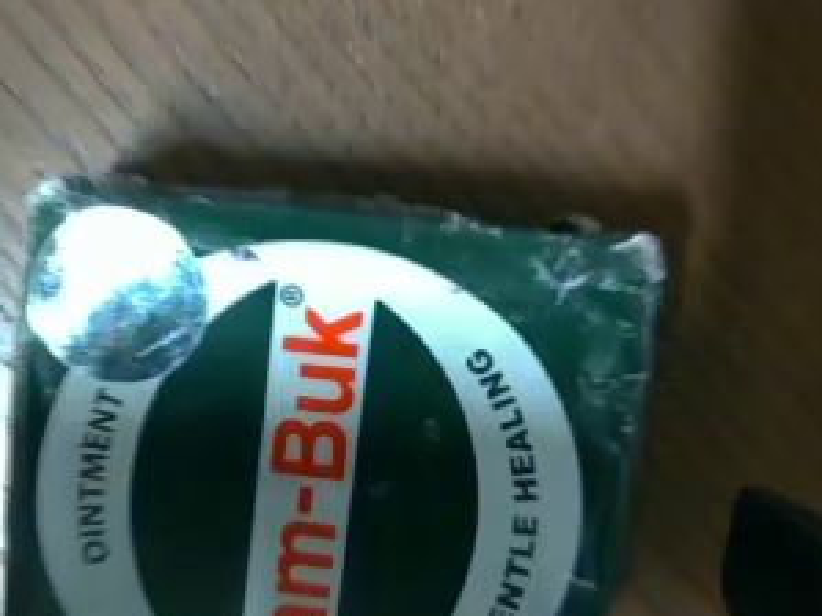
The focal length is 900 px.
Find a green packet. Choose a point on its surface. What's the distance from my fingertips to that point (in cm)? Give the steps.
Where the fingertips would meet: pixel (298, 596), depth ≈ 9.5 cm
Green packet: pixel (336, 378), depth ≈ 8.8 cm
Forward = object depth − fingertip depth = 8.8 − 9.5 = -0.7 cm
Right of the fingertips ≈ 0.4 cm
Down from the fingertips ≈ -2.4 cm
Total distance = √(forward² + right² + down²) = √((-0.7)² + 0.4² + (-2.4)²) = 2.5 cm
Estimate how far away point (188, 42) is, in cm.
10.8
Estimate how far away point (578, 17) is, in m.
0.105
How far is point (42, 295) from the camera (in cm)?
8.9
